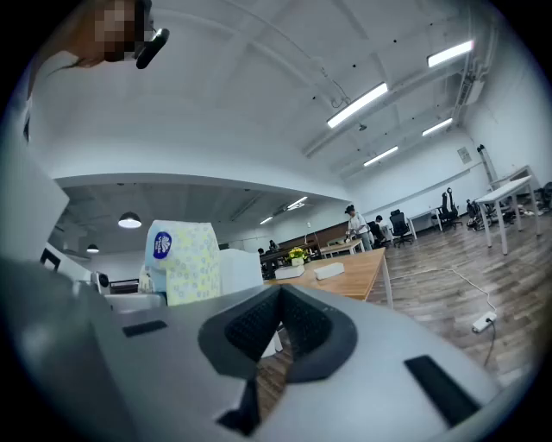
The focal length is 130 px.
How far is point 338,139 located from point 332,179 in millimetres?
1517

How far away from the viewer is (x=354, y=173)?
479.0cm

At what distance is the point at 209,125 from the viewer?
1.818 m

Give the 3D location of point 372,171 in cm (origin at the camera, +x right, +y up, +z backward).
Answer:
(387.3, 203.1, -463.9)

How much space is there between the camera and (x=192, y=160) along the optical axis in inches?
58.88

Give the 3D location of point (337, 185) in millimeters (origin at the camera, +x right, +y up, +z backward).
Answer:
(2224, 1331, -4707)

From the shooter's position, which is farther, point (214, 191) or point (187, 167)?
point (214, 191)

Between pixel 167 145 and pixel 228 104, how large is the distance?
142.3cm

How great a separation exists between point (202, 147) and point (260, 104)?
58.48 inches

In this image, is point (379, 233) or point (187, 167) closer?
point (187, 167)

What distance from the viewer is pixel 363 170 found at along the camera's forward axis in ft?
16.027

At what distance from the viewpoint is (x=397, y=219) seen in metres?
3.551

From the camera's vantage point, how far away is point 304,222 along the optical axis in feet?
21.418

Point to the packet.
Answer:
[181, 259]

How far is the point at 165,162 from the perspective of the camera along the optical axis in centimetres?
124.3

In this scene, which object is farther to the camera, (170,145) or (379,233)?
(379,233)

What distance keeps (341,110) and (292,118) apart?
124.6 centimetres

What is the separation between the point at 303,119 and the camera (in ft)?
8.553
